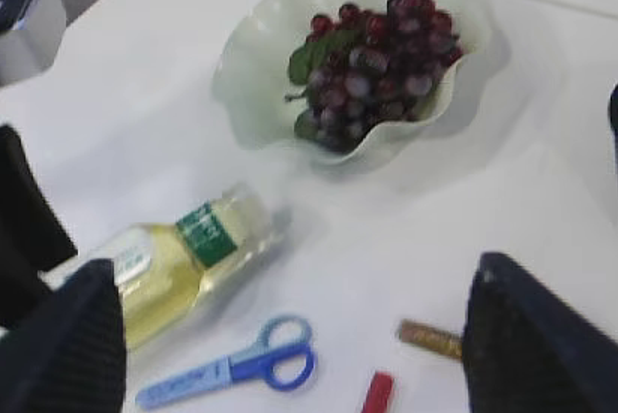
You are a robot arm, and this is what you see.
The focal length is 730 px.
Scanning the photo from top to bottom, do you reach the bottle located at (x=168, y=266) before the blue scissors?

Yes.

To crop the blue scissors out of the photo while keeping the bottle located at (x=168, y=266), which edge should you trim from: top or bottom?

Bottom.

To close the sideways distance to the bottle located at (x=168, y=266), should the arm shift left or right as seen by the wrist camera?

Left.

